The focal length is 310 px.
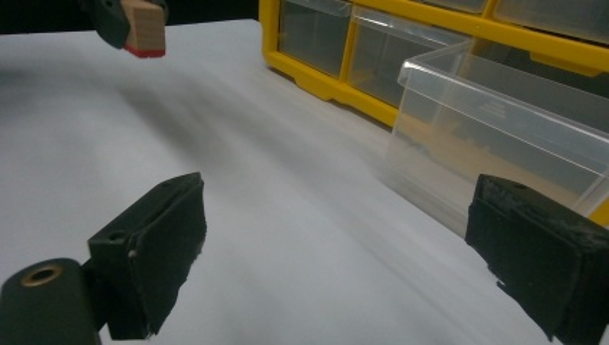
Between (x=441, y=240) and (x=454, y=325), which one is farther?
(x=441, y=240)

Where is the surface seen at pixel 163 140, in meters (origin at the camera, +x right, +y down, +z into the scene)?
(-0.123, -0.028, 0.273)

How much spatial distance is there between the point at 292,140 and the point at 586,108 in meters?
0.210

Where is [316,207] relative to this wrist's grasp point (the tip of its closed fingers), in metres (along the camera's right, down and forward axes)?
(0.000, 0.019, 0.113)

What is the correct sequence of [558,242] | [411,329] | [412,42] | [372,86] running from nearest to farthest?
[558,242], [411,329], [412,42], [372,86]

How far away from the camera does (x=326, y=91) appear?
36.0cm

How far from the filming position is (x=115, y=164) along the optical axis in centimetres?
24.0

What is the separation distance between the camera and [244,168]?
25.2 centimetres

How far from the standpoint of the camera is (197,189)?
0.283 ft

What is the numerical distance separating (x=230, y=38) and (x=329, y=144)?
0.338m

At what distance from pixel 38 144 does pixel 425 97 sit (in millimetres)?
296

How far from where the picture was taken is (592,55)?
7.60 inches

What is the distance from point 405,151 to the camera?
220 millimetres

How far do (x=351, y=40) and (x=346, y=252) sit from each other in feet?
0.741

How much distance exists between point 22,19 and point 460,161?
630 millimetres

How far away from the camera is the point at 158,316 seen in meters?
0.069

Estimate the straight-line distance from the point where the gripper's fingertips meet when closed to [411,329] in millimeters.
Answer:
101

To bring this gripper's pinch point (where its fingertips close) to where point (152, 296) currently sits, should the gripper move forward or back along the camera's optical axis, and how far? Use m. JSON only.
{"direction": "back", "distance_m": 0.045}

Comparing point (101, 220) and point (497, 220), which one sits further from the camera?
point (101, 220)

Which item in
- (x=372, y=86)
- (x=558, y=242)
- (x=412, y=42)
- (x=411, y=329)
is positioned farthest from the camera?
(x=372, y=86)

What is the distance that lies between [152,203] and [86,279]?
21mm

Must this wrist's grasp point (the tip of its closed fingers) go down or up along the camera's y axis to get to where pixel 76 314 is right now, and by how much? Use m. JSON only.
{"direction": "down", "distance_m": 0.017}

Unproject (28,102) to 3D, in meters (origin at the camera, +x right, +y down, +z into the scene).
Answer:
(-0.265, -0.066, 0.298)

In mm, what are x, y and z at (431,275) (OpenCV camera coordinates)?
(78, 63, 189)

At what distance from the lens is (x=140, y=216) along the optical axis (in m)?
0.070

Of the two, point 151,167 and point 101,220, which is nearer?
point 101,220

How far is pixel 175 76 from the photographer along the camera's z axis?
1.250 feet
